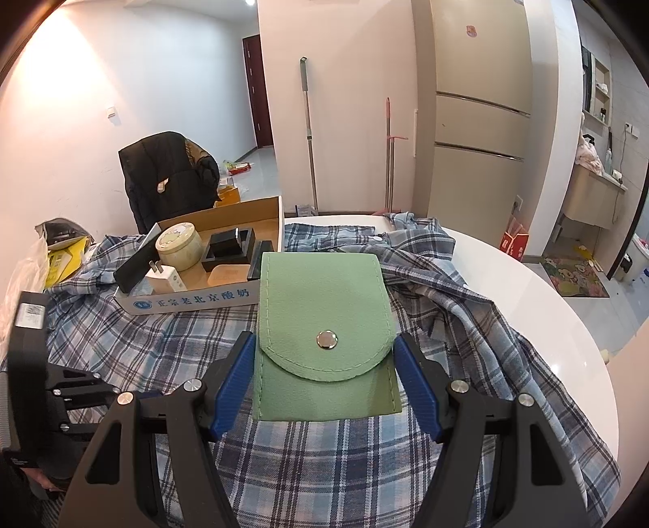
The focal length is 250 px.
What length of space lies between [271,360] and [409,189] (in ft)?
5.628

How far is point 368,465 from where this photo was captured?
14.6 cm

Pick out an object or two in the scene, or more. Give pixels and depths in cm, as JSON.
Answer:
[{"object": "white desk", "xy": [527, 292], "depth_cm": 26.2}, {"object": "green snap pouch", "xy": [324, 316], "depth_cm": 12.6}]

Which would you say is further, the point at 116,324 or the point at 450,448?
the point at 116,324

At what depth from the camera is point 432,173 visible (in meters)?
1.076

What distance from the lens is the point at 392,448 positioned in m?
0.155

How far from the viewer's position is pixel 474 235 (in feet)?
4.046

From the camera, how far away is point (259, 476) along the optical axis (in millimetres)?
142

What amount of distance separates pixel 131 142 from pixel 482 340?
245.9 cm

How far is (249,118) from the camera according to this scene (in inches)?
140.76

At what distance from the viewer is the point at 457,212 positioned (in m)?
1.165

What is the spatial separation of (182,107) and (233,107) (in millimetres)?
1243

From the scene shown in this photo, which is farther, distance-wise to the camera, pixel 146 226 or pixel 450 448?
pixel 146 226

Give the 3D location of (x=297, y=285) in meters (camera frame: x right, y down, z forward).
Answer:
(-0.014, 0.008, 0.135)

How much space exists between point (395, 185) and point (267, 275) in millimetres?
1657

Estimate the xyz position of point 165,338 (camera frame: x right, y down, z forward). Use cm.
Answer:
(-18.9, 8.0, 24.8)

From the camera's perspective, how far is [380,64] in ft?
3.550

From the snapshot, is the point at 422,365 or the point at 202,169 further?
the point at 202,169
